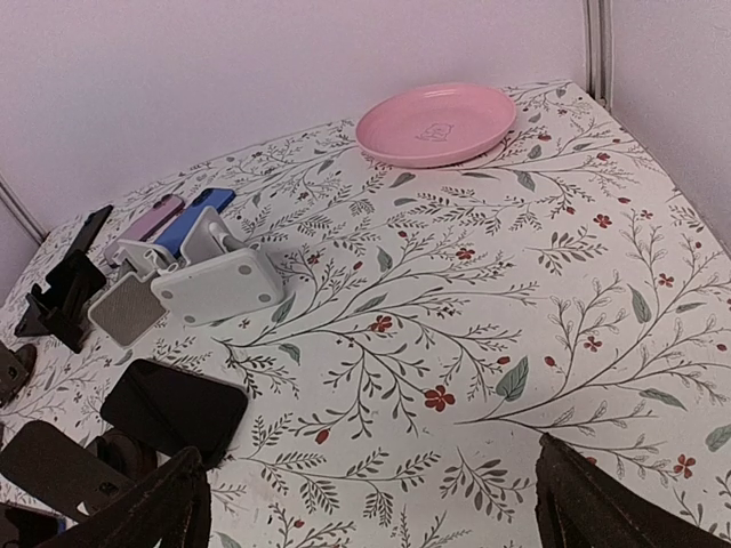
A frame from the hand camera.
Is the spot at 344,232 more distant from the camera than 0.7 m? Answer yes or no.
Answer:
No
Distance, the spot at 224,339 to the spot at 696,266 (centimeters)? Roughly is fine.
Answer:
40 cm
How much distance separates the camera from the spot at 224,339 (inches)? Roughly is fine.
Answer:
13 in
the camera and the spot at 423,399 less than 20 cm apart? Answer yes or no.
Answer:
No
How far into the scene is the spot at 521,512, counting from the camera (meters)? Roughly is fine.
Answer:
0.17 m
